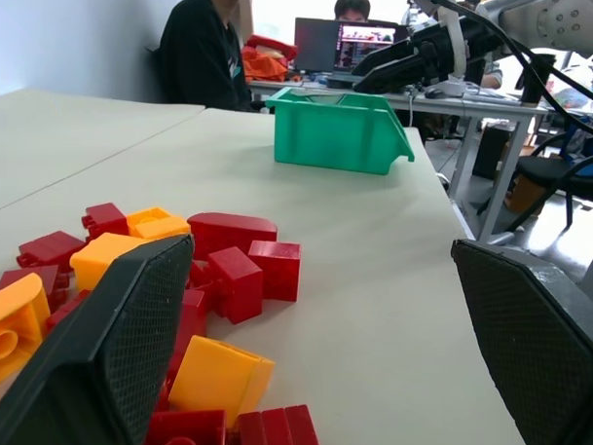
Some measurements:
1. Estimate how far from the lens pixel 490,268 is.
8.2 centimetres
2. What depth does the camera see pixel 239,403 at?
15.2 centimetres
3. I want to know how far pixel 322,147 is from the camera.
48.2 centimetres
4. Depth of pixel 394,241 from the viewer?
33.4 centimetres
